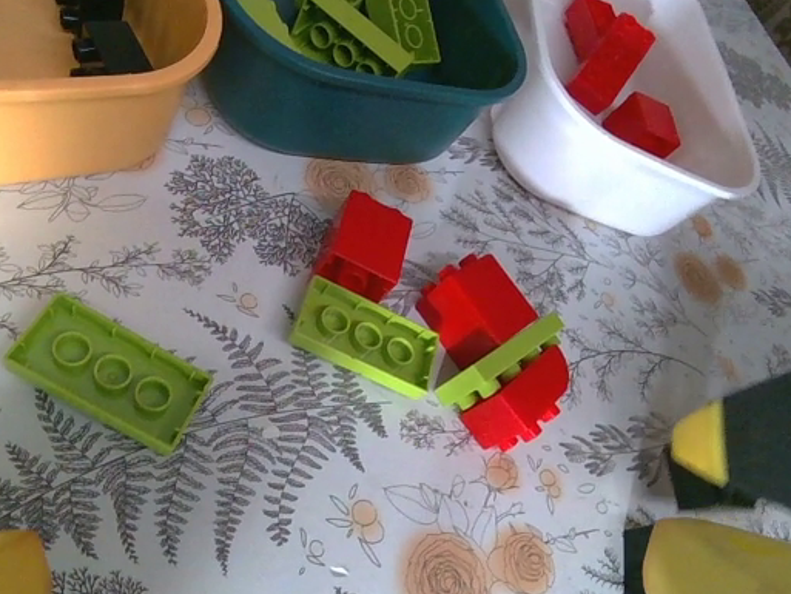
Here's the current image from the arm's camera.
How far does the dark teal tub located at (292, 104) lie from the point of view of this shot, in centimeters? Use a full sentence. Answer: The depth of the dark teal tub located at (292, 104) is 26.3 centimetres.
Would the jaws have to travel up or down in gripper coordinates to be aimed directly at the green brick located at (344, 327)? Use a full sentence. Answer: In the end effector's frame, the vertical direction toward the green brick located at (344, 327) is down.
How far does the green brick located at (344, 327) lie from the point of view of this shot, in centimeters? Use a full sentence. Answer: The depth of the green brick located at (344, 327) is 25.7 centimetres.
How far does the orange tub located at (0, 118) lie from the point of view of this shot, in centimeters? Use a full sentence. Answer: The depth of the orange tub located at (0, 118) is 19.1 centimetres.
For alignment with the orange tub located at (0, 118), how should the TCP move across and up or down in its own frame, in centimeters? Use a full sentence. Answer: The in-plane displacement from the gripper axis to the orange tub located at (0, 118) amounts to 10.9 centimetres to the left and 5.1 centimetres up.
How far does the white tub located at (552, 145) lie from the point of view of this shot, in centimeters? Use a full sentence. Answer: The depth of the white tub located at (552, 145) is 32.8 centimetres.
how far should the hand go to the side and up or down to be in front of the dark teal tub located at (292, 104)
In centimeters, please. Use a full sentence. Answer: Lining up the fingers on the dark teal tub located at (292, 104) means moving them 2.1 centimetres to the left and 4.8 centimetres up.
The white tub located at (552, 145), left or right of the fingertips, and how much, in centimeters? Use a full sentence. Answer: The lateral move that lines the hand up with the white tub located at (552, 145) is 11.7 centimetres to the right.
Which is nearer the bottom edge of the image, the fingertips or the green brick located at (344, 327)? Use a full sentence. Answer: The fingertips are nearer the bottom of the image than the green brick located at (344, 327).
